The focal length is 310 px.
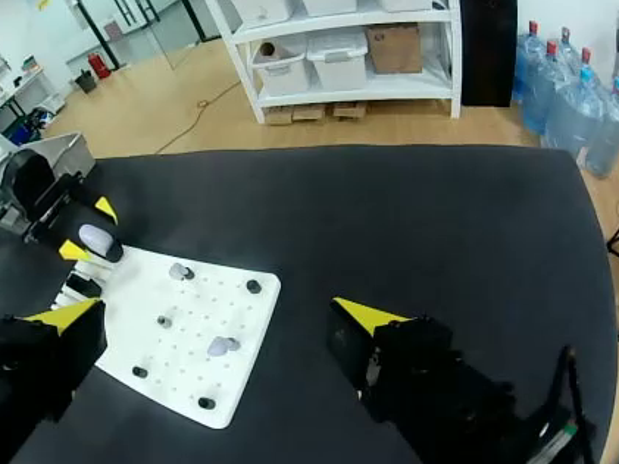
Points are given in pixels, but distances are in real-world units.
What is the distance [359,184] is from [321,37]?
1.433 metres

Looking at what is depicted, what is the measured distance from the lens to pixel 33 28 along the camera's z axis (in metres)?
2.349

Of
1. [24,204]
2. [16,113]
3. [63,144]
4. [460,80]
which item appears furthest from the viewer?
[16,113]

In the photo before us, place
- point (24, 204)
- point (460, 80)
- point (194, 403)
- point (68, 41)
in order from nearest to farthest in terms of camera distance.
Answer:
point (194, 403) < point (24, 204) < point (460, 80) < point (68, 41)

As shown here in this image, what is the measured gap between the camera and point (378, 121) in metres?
1.583

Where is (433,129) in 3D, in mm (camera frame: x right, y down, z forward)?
(666, -493, 1469)

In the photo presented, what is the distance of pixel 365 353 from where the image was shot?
0.085m

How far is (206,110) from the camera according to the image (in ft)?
6.645

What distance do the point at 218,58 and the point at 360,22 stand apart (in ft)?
6.531

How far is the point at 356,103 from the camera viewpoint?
5.292 feet

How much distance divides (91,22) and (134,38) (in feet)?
2.327

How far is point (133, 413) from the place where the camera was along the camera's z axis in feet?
0.778

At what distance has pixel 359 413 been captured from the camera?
0.223 metres

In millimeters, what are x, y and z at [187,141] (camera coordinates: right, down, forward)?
(-780, -588, 1846)

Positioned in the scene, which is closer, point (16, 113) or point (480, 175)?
point (480, 175)

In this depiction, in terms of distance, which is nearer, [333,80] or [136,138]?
[333,80]

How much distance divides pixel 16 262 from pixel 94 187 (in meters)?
0.226

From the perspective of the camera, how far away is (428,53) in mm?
1609

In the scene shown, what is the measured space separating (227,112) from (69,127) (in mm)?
2246

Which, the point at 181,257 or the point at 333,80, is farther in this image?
the point at 333,80

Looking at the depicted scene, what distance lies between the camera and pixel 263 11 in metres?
1.192

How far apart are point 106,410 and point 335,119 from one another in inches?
66.34

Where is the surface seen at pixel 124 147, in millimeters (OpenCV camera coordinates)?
(-1394, -638, 2003)
